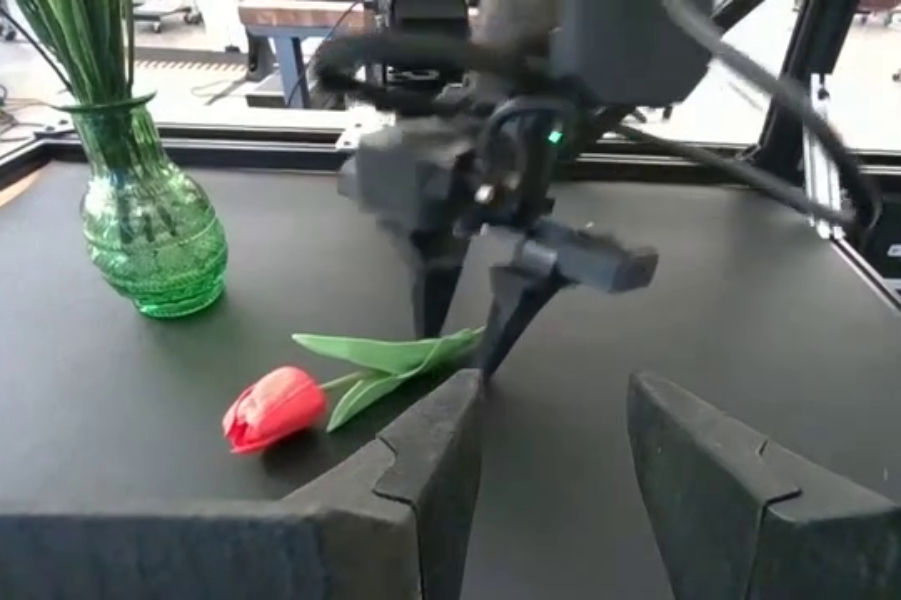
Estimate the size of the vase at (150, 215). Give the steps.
Physical span ~ 12.6 cm
Edge pixels: (127, 101), (171, 316)
Apparent span = sqrt((171 - 127)**2 + (316 - 101)**2) = 219 px
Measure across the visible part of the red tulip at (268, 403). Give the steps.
Physical span ~ 2.8 cm
Edge pixels: (258, 382), (285, 436)
Apparent span = sqrt((285 - 258)**2 + (436 - 382)**2) = 60 px
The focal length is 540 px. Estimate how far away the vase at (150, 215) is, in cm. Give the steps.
Distance = focal length * physical span / apparent span = 540 * 12.6 / 219 = 31.1 cm
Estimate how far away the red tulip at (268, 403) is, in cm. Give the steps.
Distance = focal length * physical span / apparent span = 540 * 2.8 / 60 = 25.2 cm
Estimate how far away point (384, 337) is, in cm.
33.4
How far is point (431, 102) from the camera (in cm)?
22.3
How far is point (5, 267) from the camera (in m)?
0.378
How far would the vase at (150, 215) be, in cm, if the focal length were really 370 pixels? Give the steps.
Distance = focal length * physical span / apparent span = 370 * 12.6 / 219 = 21.3 cm
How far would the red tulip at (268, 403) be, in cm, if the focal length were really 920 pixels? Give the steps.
Distance = focal length * physical span / apparent span = 920 * 2.8 / 60 = 42.9 cm
